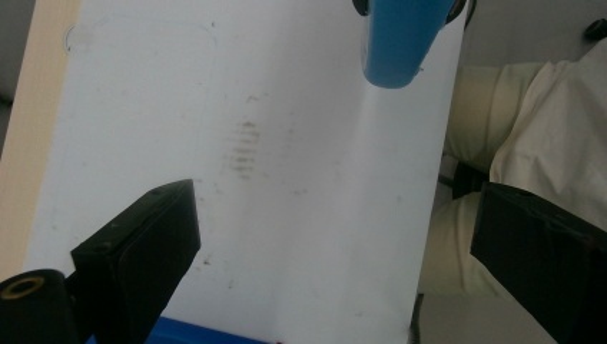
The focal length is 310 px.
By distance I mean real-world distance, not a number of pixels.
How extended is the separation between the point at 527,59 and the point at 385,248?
39.50 inches

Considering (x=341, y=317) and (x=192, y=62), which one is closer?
(x=341, y=317)

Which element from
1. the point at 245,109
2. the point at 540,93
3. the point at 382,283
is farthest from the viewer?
the point at 540,93

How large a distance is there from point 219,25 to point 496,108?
0.418 m

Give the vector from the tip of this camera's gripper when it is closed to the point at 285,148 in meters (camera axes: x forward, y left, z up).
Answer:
(0.272, 0.032, 0.037)

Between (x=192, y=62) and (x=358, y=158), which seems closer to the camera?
(x=358, y=158)

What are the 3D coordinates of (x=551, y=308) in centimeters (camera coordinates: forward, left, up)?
(6.8, -5.5, -3.0)

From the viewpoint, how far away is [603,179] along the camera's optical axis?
351mm

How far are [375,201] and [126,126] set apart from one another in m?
0.334

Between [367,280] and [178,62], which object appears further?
[178,62]

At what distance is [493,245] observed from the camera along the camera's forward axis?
0.086 m

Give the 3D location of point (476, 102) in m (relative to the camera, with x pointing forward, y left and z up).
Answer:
(0.480, -0.267, 0.108)

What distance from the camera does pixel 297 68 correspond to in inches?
15.32

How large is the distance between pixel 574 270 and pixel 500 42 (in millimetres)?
1204

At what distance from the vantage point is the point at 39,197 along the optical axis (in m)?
0.413

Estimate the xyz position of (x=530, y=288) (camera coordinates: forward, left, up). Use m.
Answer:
(0.074, -0.054, -0.028)

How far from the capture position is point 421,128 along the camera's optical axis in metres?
0.373

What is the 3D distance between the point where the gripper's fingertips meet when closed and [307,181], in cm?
26.8

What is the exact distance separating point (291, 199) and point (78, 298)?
32.2cm

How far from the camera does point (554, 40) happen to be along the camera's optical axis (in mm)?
999

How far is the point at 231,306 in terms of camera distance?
0.382 metres

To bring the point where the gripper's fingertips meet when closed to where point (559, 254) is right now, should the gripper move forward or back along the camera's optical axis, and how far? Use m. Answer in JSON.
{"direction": "back", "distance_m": 0.048}

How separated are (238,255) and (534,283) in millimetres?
349

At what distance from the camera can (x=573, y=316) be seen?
0.063m

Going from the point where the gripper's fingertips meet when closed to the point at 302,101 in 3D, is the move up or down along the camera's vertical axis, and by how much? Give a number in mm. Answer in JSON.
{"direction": "up", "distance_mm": 96}

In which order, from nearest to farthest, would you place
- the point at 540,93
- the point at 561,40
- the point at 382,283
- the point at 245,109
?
1. the point at 382,283
2. the point at 245,109
3. the point at 540,93
4. the point at 561,40

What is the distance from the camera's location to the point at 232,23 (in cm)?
39.9
